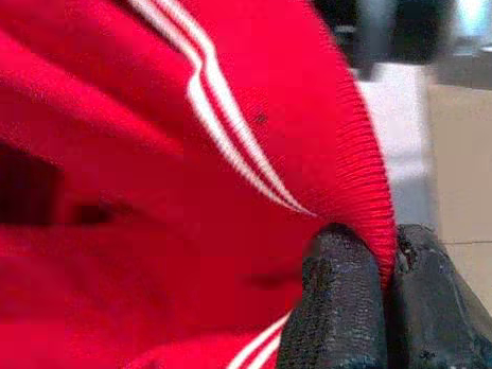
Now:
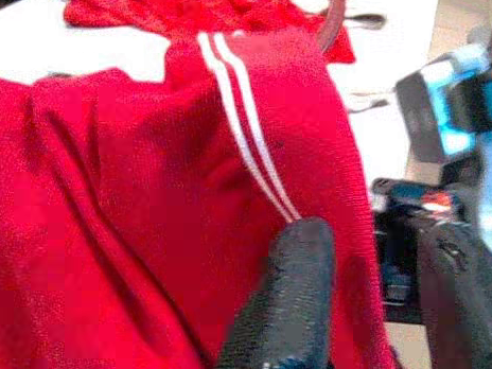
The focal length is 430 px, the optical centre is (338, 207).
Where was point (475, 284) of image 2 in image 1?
on the gripper
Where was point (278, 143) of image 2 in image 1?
moved
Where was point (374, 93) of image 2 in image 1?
out of view
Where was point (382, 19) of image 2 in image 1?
out of view
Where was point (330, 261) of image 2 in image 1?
on the gripper
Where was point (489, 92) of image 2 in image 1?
out of view
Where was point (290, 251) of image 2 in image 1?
on the gripper
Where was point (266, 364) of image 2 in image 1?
on the gripper
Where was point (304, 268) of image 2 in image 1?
on the gripper
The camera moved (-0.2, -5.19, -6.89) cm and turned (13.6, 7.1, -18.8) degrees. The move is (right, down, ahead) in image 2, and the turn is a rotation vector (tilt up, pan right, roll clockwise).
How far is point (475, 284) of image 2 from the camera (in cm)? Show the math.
Same point in image 1: it moves with the camera, so can't triangulate
Depth ~ 6.9 cm
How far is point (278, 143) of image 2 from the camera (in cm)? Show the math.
Same point in image 1: it moved, so can't triangulate
Depth ~ 11.1 cm
